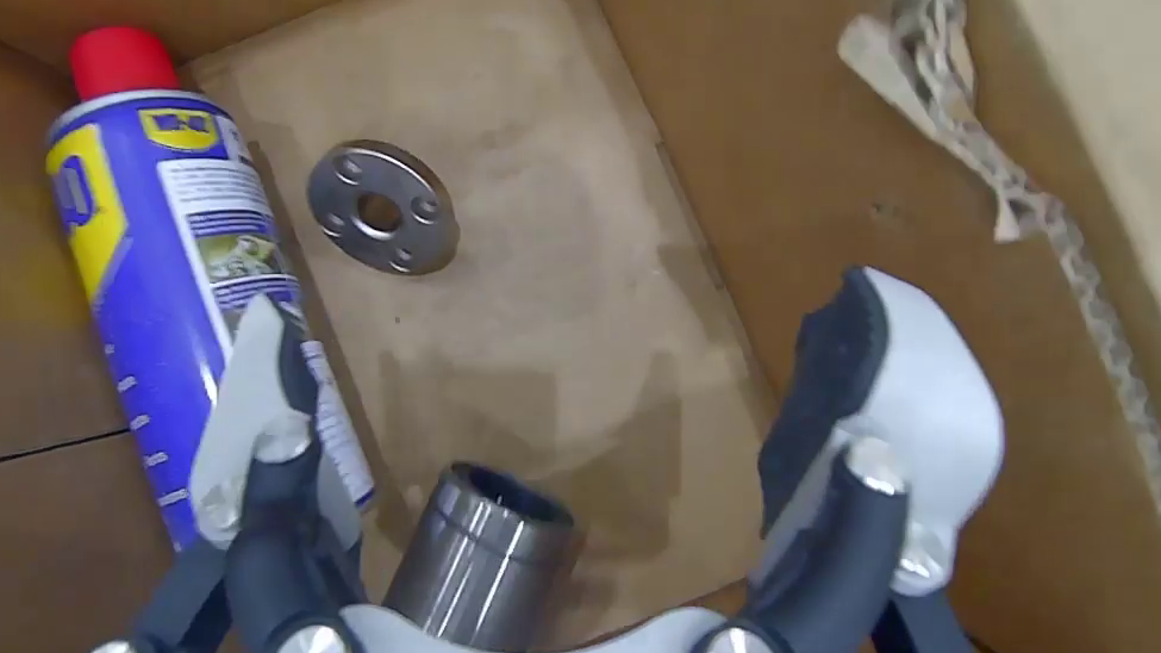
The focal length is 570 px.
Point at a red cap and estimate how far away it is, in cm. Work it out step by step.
Location: (108, 58)
Edges: (72, 67), (167, 54)
Apparent size = √((167 - 72)² + (67 - 54)²) = 96 px
Real size ≈ 3.2 cm
Depth = focal length × real size / apparent size = 570 × 3.2 / 96 = 19.0 cm
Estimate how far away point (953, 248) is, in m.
0.10
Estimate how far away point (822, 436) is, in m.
0.08
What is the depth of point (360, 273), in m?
0.24
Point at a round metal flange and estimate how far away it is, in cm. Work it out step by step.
Location: (378, 203)
Edges: (328, 152), (442, 266)
Apparent size = √((442 - 328)² + (266 - 152)²) = 161 px
Real size ≈ 6.0 cm
Depth = focal length × real size / apparent size = 570 × 6.0 / 161 = 21.2 cm
